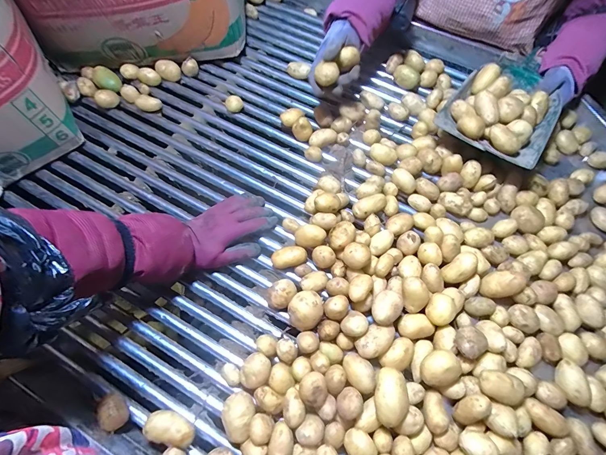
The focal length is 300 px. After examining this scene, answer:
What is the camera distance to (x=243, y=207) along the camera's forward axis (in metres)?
0.506

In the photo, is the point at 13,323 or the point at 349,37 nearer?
the point at 13,323

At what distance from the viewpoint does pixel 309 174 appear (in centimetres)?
59.9

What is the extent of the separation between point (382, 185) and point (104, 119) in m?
0.598

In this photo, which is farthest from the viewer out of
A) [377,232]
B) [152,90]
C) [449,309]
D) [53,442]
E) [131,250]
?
[152,90]

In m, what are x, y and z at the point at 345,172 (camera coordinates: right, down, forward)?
(0.081, -0.107, 0.578)

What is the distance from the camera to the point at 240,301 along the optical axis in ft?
1.615

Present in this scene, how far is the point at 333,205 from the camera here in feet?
1.617

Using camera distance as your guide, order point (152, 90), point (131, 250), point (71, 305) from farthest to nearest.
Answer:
point (152, 90) > point (131, 250) > point (71, 305)

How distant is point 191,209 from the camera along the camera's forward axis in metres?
0.555

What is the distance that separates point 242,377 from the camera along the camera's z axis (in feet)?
1.362

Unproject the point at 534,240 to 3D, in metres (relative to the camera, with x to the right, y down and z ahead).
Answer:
(0.397, 0.022, 0.513)

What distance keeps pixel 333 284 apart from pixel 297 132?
12.24 inches

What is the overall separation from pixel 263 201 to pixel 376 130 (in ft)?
0.869

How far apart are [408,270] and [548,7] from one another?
0.593m

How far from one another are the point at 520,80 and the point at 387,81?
26.2 centimetres

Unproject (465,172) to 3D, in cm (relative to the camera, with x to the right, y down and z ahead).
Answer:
(29.9, -10.2, 55.1)

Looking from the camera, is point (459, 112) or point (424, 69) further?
point (424, 69)

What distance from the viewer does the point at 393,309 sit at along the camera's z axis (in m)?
0.428

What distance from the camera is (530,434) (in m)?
0.404

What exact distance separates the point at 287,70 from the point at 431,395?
0.666 meters

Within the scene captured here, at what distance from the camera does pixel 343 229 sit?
481 millimetres

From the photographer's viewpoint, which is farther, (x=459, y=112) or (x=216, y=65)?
(x=216, y=65)
